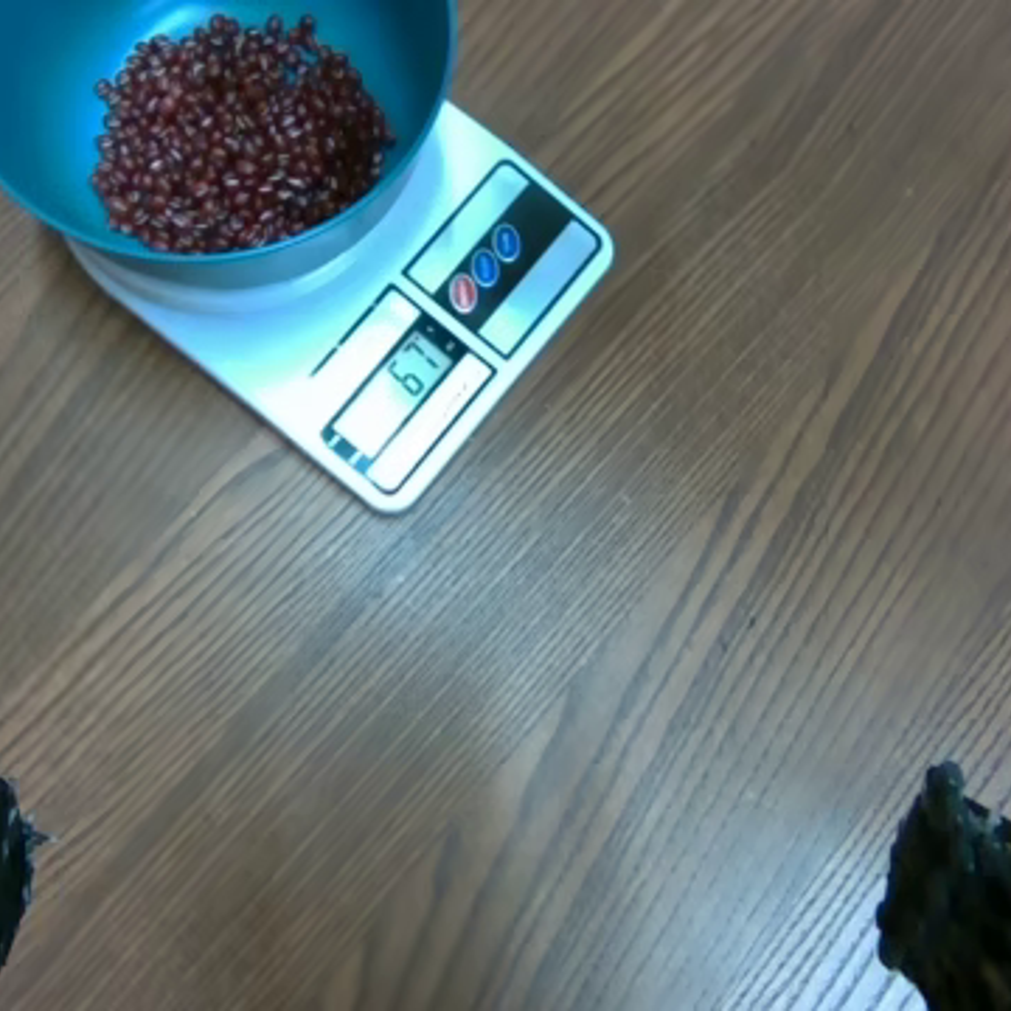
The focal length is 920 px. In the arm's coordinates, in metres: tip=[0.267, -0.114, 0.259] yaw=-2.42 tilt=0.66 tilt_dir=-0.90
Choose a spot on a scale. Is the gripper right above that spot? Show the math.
Scale: pixel (442, 313)
Spot straight below the gripper: (444, 731)
Error right in the image ≈ -0.003 m
Error up in the image ≈ 0.165 m
Image right, in the arm's axes = (cos(yaw), sin(yaw)) = (cos(-2.42), sin(-2.42)) = (-0.751, -0.661)
Image up, in the arm's axes = (-sin(yaw), cos(yaw)) = (0.661, -0.751)
Move = error right × image right + error up × image up = -0.003 × (-0.751, -0.661) + 0.165 × (0.661, -0.751) = (0.111, -0.122) m
New position = tip + move = (0.267, -0.114) + (0.111, -0.122) = (0.378, -0.236) m
Length of the move = √(0.111² + (-0.122)²) = 0.165 m
Lined up (within 0.02 m)? 0.165 ≥ 0.02, so no
